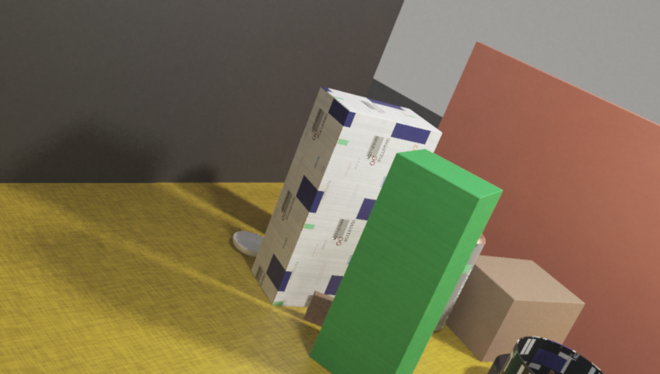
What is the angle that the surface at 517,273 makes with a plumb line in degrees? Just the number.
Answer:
90
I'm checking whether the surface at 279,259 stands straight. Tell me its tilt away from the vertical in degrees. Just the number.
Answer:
0
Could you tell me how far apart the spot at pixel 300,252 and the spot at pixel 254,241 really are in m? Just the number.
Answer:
0.16
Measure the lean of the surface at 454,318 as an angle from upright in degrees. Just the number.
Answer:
0
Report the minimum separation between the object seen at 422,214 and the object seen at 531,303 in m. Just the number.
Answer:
0.15
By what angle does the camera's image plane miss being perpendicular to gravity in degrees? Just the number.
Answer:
71
